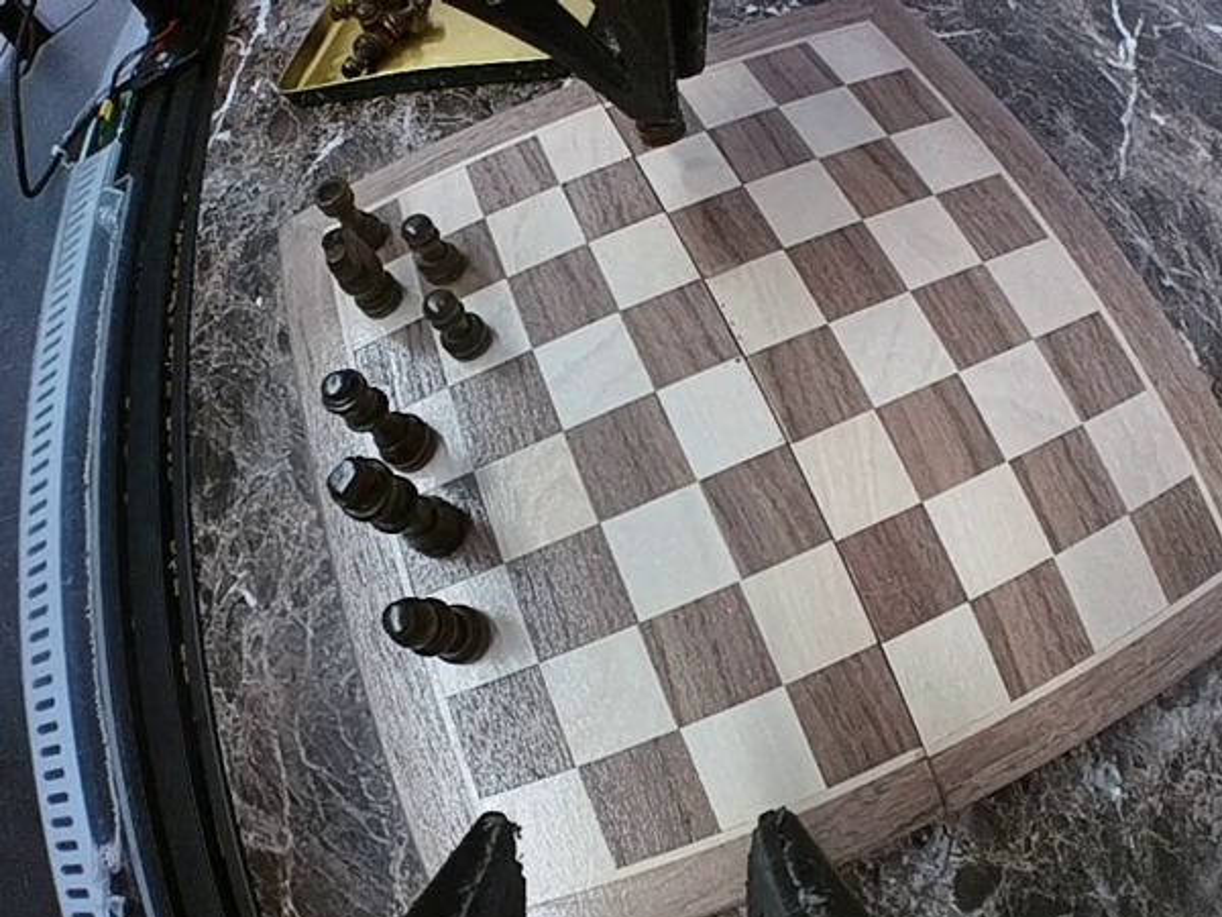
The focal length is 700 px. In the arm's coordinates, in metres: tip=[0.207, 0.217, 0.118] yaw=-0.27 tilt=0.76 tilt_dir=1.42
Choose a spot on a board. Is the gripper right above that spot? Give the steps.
Board: pixel (852, 483)
Spot straight below the gripper: (673, 783)
Error right in the image: about 0.052 m
Error up in the image: about 0.080 m
Image right, in the arm's axes = (cos(yaw), sin(yaw)) = (cos(-0.27), sin(-0.27)) = (0.964, -0.267)
Image up, in the arm's axes = (-sin(yaw), cos(yaw)) = (0.267, 0.964)
Move = error right * image right + error up * image up = 0.052 * (0.964, -0.267) + 0.080 * (0.267, 0.964) = (0.071, 0.063) m
Target = tip + move = (0.207, 0.217) + (0.071, 0.063) = (0.278, 0.280) m
Length of the move = sqrt(0.071^2 + 0.063^2) = 0.095 m
Lined up (within 0.02 m)? 0.095 >= 0.02, so no
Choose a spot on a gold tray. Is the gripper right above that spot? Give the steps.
Gold tray: pixel (459, 51)
Spot straight below the gripper: (673, 783)
Error right in the image: about -0.102 m
Error up in the image: about 0.324 m
Image right, in the arm's axes = (cos(yaw), sin(yaw)) = (cos(-0.27), sin(-0.27)) = (0.964, -0.267)
Image up, in the arm's axes = (-sin(yaw), cos(yaw)) = (0.267, 0.964)
Move = error right * image right + error up * image up = -0.102 * (0.964, -0.267) + 0.324 * (0.267, 0.964) = (-0.012, 0.340) m
Target = tip + move = (0.207, 0.217) + (-0.012, 0.340) = (0.195, 0.557) m
Length of the move = sqrt((-0.012)^2 + 0.340^2) = 0.340 m
Lined up (within 0.02 m)? 0.340 >= 0.02, so no
